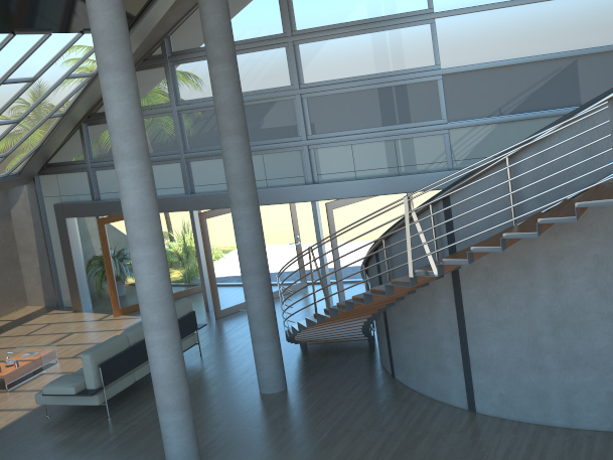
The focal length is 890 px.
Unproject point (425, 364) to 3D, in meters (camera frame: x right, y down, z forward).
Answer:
(1.45, 1.64, 10.90)

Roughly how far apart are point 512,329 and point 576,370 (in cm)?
78

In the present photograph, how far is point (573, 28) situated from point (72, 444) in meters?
9.39

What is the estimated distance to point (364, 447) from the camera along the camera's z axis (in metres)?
9.81

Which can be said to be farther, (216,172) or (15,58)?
(216,172)

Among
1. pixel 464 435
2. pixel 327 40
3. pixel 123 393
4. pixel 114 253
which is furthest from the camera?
pixel 114 253

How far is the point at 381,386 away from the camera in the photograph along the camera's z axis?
1162 centimetres

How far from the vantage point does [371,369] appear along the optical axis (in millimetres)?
12302

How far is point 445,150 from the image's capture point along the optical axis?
14539mm

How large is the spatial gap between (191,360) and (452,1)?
275 inches

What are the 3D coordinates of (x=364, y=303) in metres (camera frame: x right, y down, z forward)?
(0.62, 0.77, 9.40)

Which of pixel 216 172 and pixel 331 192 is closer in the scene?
pixel 331 192

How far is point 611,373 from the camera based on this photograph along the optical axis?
9.13 metres

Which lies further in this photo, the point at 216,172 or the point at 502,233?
the point at 216,172

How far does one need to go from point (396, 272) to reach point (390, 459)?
8.33 feet

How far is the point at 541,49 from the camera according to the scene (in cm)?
1380

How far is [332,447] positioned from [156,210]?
3.25 m

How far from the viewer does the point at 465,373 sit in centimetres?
1028

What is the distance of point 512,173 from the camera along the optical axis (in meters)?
9.24

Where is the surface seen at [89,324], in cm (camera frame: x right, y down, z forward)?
(-419, 182, 1735)

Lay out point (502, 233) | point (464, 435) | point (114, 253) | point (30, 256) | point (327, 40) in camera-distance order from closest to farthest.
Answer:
point (502, 233) < point (464, 435) < point (327, 40) < point (114, 253) < point (30, 256)

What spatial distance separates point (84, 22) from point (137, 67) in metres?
3.24

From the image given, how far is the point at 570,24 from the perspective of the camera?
44.7 ft
